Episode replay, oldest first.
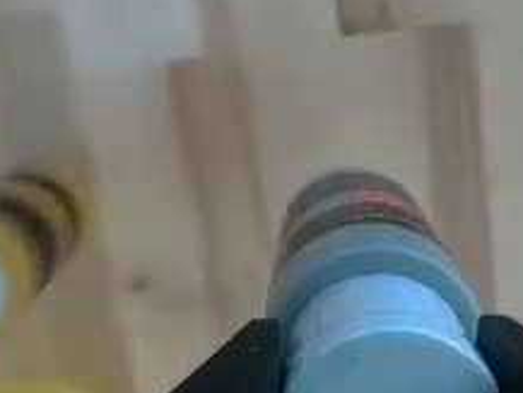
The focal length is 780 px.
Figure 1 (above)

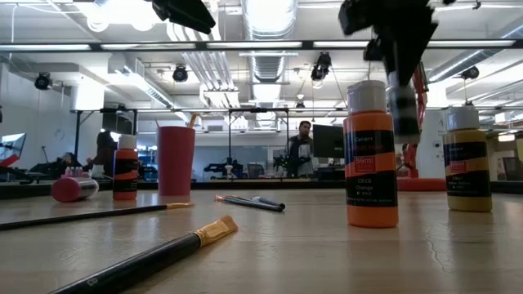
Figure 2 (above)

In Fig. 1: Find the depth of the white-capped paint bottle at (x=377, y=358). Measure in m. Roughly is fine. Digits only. 0.09
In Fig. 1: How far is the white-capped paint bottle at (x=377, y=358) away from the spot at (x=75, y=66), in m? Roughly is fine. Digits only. 0.19
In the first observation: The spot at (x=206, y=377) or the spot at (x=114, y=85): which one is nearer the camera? spot at (x=206, y=377)
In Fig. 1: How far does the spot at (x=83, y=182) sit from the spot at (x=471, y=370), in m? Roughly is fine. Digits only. 0.20
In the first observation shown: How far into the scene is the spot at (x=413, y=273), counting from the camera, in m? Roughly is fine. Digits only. 0.11
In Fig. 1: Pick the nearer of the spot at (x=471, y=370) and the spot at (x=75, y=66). spot at (x=471, y=370)
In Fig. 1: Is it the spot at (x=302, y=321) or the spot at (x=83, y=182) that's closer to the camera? spot at (x=302, y=321)
